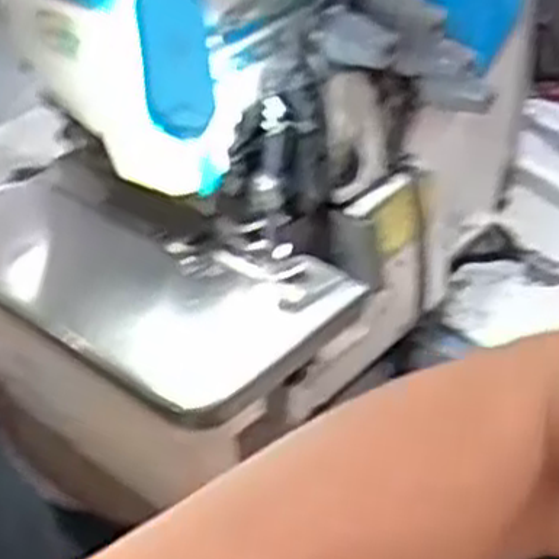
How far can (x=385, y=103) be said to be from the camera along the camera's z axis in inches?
22.49

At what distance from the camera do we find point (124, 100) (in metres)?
0.468

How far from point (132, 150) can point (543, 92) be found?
1.479 feet

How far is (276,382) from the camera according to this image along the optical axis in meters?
0.481

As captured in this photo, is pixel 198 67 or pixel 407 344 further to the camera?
pixel 407 344

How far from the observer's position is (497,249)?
0.696m

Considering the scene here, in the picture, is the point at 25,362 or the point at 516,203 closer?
the point at 25,362

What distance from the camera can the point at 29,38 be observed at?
505 millimetres

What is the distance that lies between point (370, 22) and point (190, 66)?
0.379 ft

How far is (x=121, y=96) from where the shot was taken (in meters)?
0.469

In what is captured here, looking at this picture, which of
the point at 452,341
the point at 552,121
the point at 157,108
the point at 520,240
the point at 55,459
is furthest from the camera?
the point at 552,121

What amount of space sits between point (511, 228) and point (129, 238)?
284 millimetres

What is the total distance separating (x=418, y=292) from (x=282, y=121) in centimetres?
16.5

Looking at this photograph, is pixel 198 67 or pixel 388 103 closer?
pixel 198 67

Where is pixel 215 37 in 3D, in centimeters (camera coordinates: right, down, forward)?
(-2.7, -10.0, 44.2)

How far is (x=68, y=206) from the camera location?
1.824ft

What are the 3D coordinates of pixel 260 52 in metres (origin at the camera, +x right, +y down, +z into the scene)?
(-0.009, -0.102, 0.485)

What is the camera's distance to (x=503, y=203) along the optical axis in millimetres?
741

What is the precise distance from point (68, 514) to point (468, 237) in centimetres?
32.1

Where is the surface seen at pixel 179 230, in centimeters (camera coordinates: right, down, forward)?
(-5.2, -2.6, 55.5)

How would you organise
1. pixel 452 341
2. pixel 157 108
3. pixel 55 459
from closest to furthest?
pixel 157 108, pixel 55 459, pixel 452 341

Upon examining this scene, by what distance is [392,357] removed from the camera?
2.035ft

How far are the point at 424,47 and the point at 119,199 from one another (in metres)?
0.174
